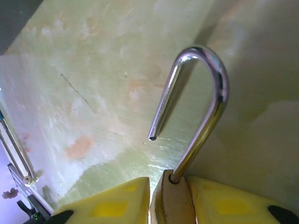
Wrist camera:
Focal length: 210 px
[request] Tell me how far into the scene the padlock @ (173, 210) sits, measured from the camera.
a) 0.050 meters b) 0.075 meters c) 0.022 meters d) 0.033 meters
[reply] b)
